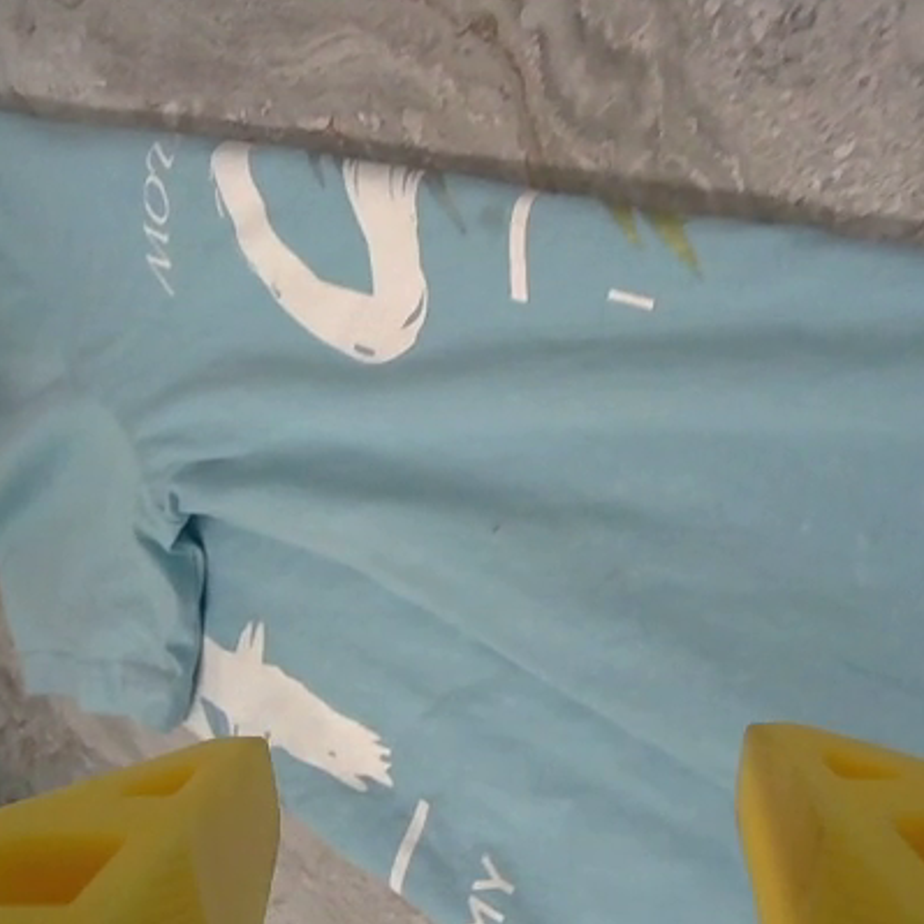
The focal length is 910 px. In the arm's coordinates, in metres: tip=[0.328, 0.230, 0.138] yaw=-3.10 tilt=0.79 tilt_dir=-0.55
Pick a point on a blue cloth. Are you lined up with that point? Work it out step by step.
Blue cloth: pixel (506, 492)
Going straight down, the gripper lands at: (879, 577)
Offset right in the picture ≈ -0.098 m
Offset up in the picture ≈ 0.013 m
Picture right, in the arm's axes = (cos(yaw), sin(yaw)) = (cos(-3.10), sin(-3.10)) = (-0.999, -0.042)
Picture up, in the arm's axes = (-sin(yaw), cos(yaw)) = (0.042, -0.999)
Move = offset right · picture right + offset up · picture up = -0.098 · (-0.999, -0.042) + 0.013 · (0.042, -0.999) = (0.098, -0.009) m
Target = tip + move = (0.328, 0.230) + (0.098, -0.009) = (0.426, 0.221) m
Length of the move = √(0.098² + (-0.009)²) = 0.098 m
Lined up (within 0.02 m)? 0.098 ≥ 0.02, so no
